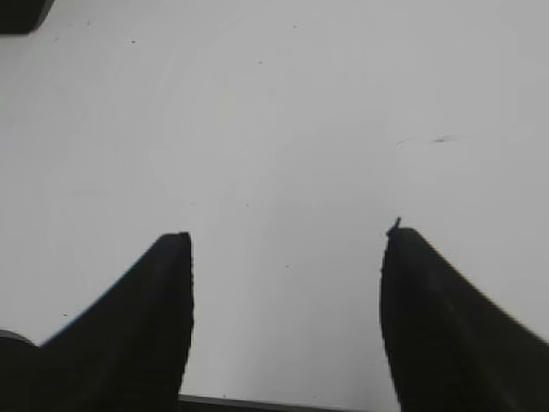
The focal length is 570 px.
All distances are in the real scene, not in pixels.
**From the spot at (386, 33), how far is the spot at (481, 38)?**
The distance from the spot at (386, 33) to the spot at (481, 38) is 55 millimeters.

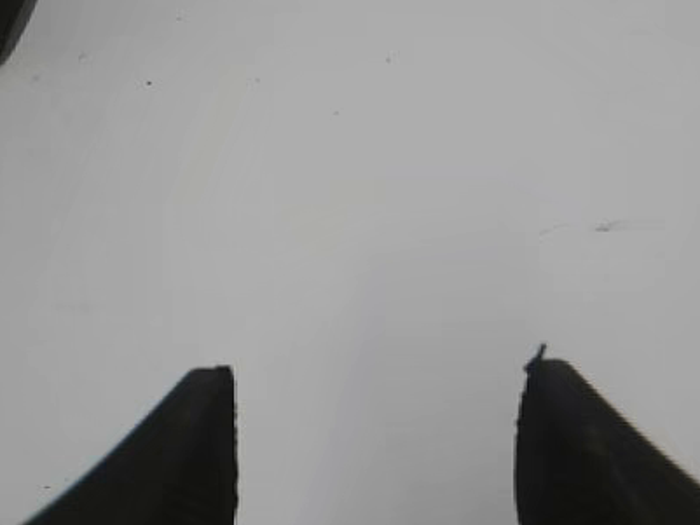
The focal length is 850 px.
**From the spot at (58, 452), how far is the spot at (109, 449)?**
The distance from the spot at (58, 452) to the spot at (109, 449) is 15 millimeters.

